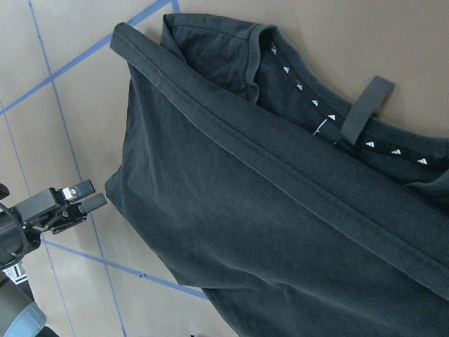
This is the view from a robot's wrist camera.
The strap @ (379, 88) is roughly 1.4 centimeters across.
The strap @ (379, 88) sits 24.3 centimeters from the camera.
